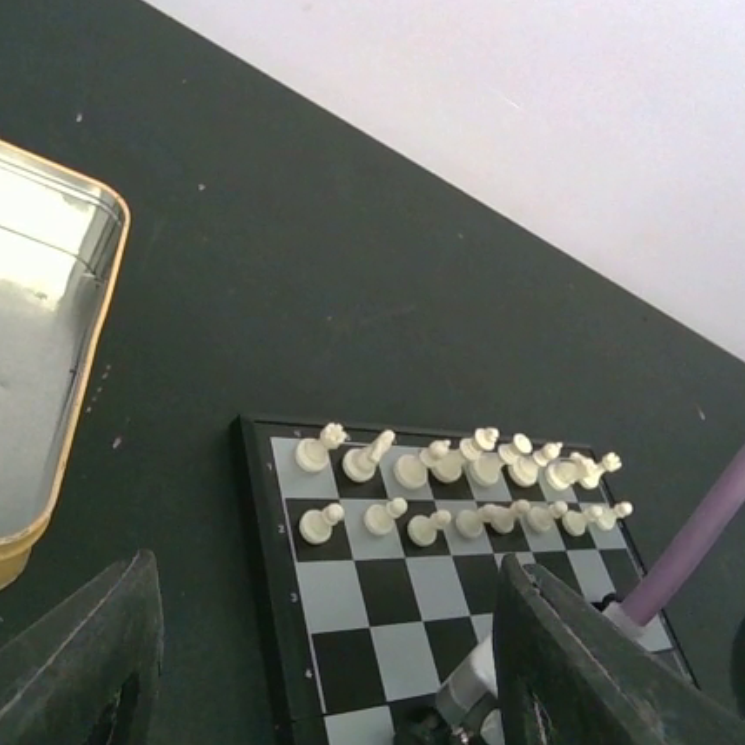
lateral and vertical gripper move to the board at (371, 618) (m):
0.018 to the right / 0.170 down
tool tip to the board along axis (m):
0.160
